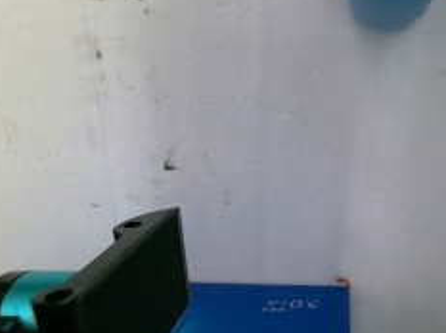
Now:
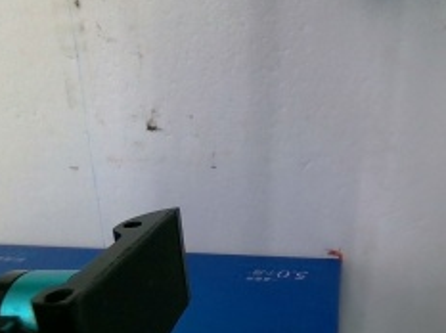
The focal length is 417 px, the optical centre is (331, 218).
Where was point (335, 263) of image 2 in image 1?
[344, 290]
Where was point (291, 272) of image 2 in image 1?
[304, 302]
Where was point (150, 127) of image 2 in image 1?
[167, 166]
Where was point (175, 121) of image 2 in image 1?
[190, 161]
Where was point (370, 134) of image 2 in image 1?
[374, 170]
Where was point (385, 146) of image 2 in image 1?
[389, 181]
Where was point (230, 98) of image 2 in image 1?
[243, 139]
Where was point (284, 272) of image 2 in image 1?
[296, 302]
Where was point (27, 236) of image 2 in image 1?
[51, 269]
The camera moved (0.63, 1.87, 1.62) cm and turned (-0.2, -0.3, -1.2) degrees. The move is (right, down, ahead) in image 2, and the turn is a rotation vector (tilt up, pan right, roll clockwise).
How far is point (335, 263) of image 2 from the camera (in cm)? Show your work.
Same point in image 1: (344, 290)
Lens distortion: small
With the camera's turn undone = (344, 290) rotated by (0.2, 0.3, 1.2) degrees = (345, 289)
Disparity in y = 289 - 263 = 26 px
Pixels from centre = 289 - 218 = 71 px
Depth = (focal length × move down - pixels from centre × move ahead) / disparity = (417 × 1.87 - 71 × 1.62) / 26 = (779.79 - 115.02) / 26 = 664.77 / 26 = 25.6 cm
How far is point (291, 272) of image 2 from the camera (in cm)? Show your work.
Same point in image 1: (304, 302)
Lens distortion: small
With the camera's turn undone = (304, 302) rotated by (0.2, 0.3, 1.2) degrees = (304, 300)
Disparity in y = 300 - 272 = 28 px
Pixels from centre = 300 - 218 = 82 px
Depth = (focal length × move down - pixels from centre × move ahead) / disparity = (417 × 1.87 - 82 × 1.62) / 28 = (779.79 - 132.84) / 28 = 646.95 / 28 = 23.1 cm
